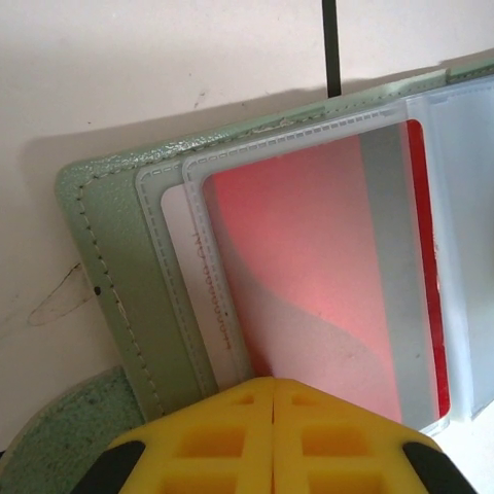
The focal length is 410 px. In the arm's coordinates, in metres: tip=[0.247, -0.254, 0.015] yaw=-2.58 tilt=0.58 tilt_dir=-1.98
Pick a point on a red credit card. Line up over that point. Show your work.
Red credit card: pixel (321, 278)
Spot straight below the gripper: (258, 383)
Offset right in the picture ≈ 0.011 m
Offset up in the picture ≈ 0.027 m
Picture right, in the arm's axes = (cos(yaw), sin(yaw)) = (cos(-2.58), sin(-2.58)) = (-0.846, -0.533)
Picture up, in the arm's axes = (-sin(yaw), cos(yaw)) = (0.533, -0.846)
Move = offset right × picture right + offset up × picture up = 0.011 × (-0.846, -0.533) + 0.027 × (0.533, -0.846) = (0.005, -0.029) m
Goal = tip + move = (0.247, -0.254) + (0.005, -0.029) = (0.252, -0.283) m
Length of the move = √(0.005² + (-0.029)²) = 0.029 m
Lined up already (within 0.02 m)? 0.029 ≥ 0.02, so no
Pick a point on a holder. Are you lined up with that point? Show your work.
Holder: pixel (115, 247)
Spot straight below the gripper: (258, 383)
Offset right in the picture ≈ -0.032 m
Offset up in the picture ≈ 0.037 m
Picture right, in the arm's axes = (cos(yaw), sin(yaw)) = (cos(-2.58), sin(-2.58)) = (-0.846, -0.533)
Picture up, in the arm's axes = (-sin(yaw), cos(yaw)) = (0.533, -0.846)
Move = offset right × picture right + offset up × picture up = -0.032 × (-0.846, -0.533) + 0.037 × (0.533, -0.846) = (0.047, -0.014) m
Goal = tip + move = (0.247, -0.254) + (0.047, -0.014) = (0.294, -0.268) m
Length of the move = √(0.047² + (-0.014)²) = 0.049 m
Lined up (within 0.02 m)? 0.049 ≥ 0.02, so no
